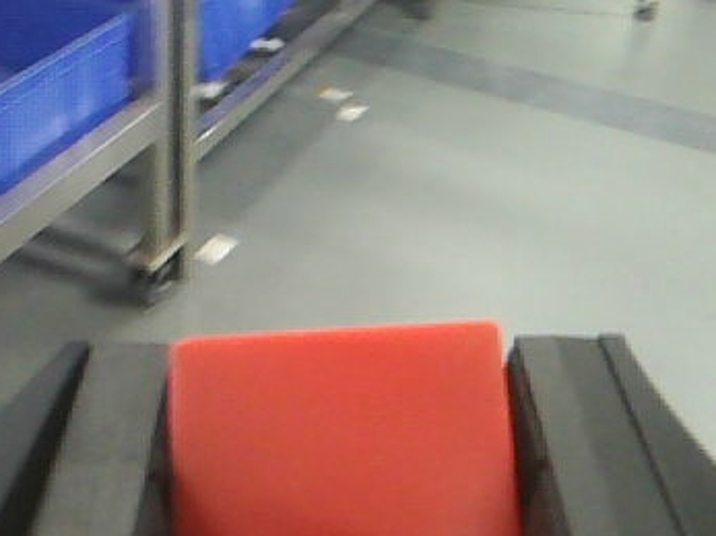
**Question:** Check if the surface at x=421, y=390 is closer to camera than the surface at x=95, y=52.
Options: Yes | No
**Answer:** Yes

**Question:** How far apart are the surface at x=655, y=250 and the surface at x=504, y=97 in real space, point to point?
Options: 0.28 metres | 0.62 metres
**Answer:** 0.62 metres

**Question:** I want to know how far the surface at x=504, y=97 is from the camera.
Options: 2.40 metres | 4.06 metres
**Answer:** 2.40 metres

